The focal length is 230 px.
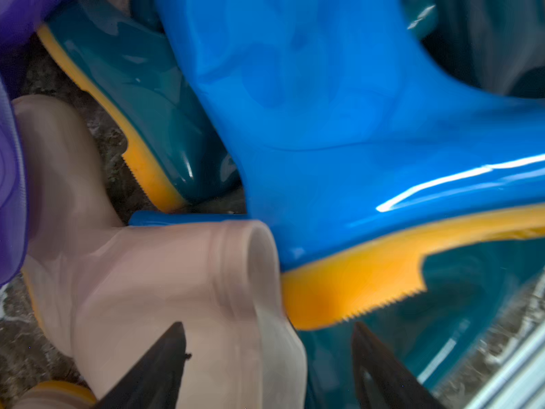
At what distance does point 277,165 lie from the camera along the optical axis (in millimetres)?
122

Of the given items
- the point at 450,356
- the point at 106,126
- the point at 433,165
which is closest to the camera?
the point at 433,165

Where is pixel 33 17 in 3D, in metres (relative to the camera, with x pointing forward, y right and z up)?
(0.160, -0.174, 0.127)

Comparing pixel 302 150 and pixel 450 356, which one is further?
pixel 450 356

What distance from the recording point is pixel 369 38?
0.120 metres

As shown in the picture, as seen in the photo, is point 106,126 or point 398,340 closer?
point 398,340

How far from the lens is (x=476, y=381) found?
0.267 meters

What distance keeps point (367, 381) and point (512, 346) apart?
12.25 inches

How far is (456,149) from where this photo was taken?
3.85 inches

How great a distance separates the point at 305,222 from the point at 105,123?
28.2 cm

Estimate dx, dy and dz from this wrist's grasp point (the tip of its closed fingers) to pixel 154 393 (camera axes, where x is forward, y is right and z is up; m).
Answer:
(-0.026, -0.034, -0.004)

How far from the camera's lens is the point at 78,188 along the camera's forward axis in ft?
0.683

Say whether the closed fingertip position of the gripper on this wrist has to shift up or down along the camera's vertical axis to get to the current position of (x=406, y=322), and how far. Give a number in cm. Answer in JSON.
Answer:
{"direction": "down", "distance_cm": 2.8}

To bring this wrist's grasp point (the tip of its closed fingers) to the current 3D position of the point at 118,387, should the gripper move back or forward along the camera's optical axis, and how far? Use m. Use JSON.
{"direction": "back", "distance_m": 0.033}

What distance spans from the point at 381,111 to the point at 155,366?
131 mm

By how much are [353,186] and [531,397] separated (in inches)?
14.35

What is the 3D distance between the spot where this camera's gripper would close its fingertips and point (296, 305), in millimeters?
24

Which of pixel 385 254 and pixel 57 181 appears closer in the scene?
pixel 385 254

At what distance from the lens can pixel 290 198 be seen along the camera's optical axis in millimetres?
115

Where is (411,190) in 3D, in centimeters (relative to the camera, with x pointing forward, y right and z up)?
(9.9, 5.9, 0.6)

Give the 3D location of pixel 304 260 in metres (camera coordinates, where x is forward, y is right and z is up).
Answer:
(0.110, 0.015, -0.025)

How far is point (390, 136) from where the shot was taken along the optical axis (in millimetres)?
106

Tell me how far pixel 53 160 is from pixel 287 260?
23.2cm

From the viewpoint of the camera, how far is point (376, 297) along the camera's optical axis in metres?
0.103

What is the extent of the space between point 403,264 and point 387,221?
0.019 m

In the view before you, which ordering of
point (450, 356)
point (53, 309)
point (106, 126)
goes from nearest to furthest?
1. point (450, 356)
2. point (53, 309)
3. point (106, 126)

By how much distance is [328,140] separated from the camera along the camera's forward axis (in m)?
0.114
